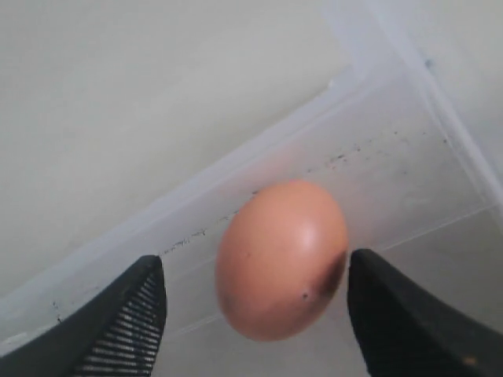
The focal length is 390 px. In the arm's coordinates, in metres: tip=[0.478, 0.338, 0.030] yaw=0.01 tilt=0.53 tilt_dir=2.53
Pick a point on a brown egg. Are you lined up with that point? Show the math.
Brown egg: pixel (281, 257)
Spot straight below the gripper: (255, 282)
Error right in the picture ≈ 0.010 m
Error up in the picture ≈ 0.010 m
Picture right, in the arm's axes = (cos(yaw), sin(yaw)) = (cos(0.01), sin(0.01)) = (1.000, 0.010)
Picture up, in the arm's axes = (-sin(yaw), cos(yaw)) = (-0.010, 1.000)
Move = error right × picture right + error up × picture up = 0.010 × (1.000, 0.010) + 0.010 × (-0.010, 1.000) = (0.010, 0.010) m
New position = tip + move = (0.478, 0.338) + (0.010, 0.010) = (0.488, 0.348) m
Distance to move = √(0.010² + 0.010²) = 0.014 m
Lined up (within 0.02 m)? 0.014 < 0.02, so yes
